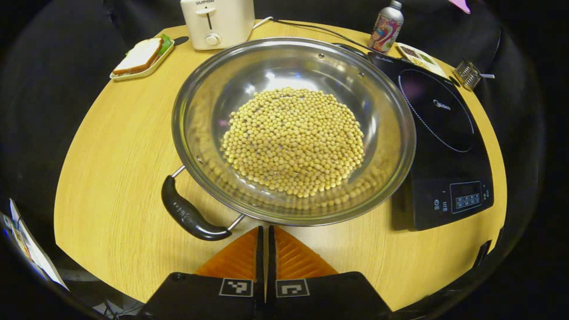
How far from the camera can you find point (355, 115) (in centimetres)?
24.7

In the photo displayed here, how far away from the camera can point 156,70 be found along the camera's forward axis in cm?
28.7

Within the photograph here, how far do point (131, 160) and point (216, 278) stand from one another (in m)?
0.24

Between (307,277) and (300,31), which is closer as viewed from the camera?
(307,277)

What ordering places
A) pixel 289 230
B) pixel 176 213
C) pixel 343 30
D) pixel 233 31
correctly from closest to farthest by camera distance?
pixel 176 213 → pixel 289 230 → pixel 233 31 → pixel 343 30

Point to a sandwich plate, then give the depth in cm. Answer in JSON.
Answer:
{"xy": [142, 57], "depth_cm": 26.0}

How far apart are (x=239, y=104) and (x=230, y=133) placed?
52 mm

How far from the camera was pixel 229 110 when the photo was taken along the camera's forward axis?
0.24 meters

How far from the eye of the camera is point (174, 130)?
15.5 centimetres

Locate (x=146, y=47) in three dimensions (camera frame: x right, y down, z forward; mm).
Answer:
(-319, -299, 275)

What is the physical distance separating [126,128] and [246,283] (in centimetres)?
31.4

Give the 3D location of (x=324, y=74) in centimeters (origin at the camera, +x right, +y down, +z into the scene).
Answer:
(6.2, -14.3, 25.2)

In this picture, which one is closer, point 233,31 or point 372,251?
point 372,251

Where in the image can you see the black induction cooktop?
(441, 130)

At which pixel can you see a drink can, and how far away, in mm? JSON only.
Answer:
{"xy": [386, 25], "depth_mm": 279}

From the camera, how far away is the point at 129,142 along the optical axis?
219 millimetres

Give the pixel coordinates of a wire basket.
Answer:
[466, 74]

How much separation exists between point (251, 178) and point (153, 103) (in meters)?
0.23

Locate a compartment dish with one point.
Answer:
[420, 58]

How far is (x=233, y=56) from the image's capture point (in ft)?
0.70

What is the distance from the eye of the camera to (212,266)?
3.50 inches

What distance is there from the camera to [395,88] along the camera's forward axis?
0.19 meters

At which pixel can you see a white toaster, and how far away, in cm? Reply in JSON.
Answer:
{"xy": [218, 14], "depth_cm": 23.1}
